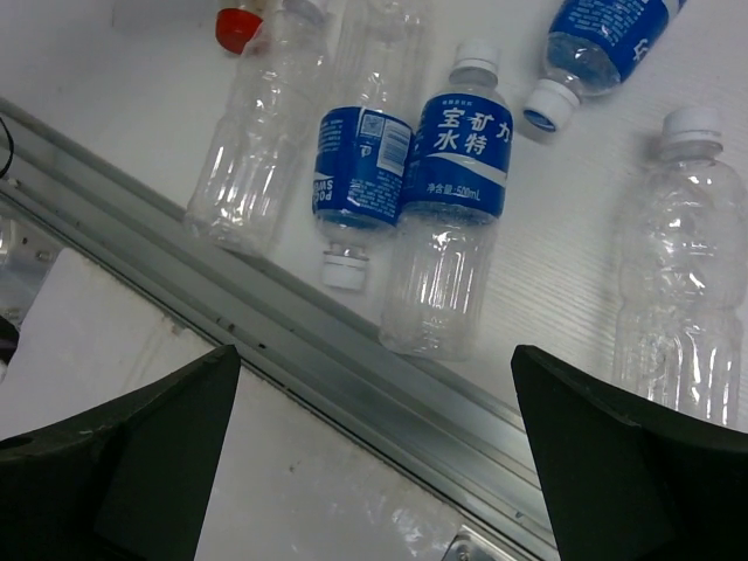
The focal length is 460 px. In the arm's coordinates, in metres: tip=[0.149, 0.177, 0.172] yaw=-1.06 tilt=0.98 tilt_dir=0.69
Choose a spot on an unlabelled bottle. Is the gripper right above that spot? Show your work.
Unlabelled bottle: pixel (263, 130)
Spot straight below the gripper: (442, 345)
Error right in the image: about -0.124 m
Error up in the image: about 0.158 m
Image right, in the arm's axes = (cos(yaw), sin(yaw)) = (cos(-1.06), sin(-1.06)) = (0.489, -0.872)
Image up, in the arm's axes = (-sin(yaw), cos(yaw)) = (0.872, 0.489)
Move = error right * image right + error up * image up = -0.124 * (0.489, -0.872) + 0.158 * (0.872, 0.489) = (0.077, 0.185) m
New position = tip + move = (0.149, 0.177) + (0.077, 0.185) = (0.226, 0.362) m
Length of the move = sqrt(0.077^2 + 0.185^2) = 0.200 m
Lined up (within 0.02 m)? 0.200 >= 0.02, so no
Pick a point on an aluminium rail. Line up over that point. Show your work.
Aluminium rail: pixel (292, 351)
Spot straight below the gripper: (442, 345)
Error right in the image: about -0.115 m
Error up in the image: about -0.004 m
Image right, in the arm's axes = (cos(yaw), sin(yaw)) = (cos(-1.06), sin(-1.06)) = (0.489, -0.872)
Image up, in the arm's axes = (-sin(yaw), cos(yaw)) = (0.872, 0.489)
Move = error right * image right + error up * image up = -0.115 * (0.489, -0.872) + (-0.004) * (0.872, 0.489) = (-0.060, 0.098) m
New position = tip + move = (0.149, 0.177) + (-0.060, 0.098) = (0.089, 0.275) m
Length of the move = sqrt((-0.060)^2 + 0.098^2) = 0.115 m
Lined up before the move (within 0.02 m)? 0.115 >= 0.02, so no
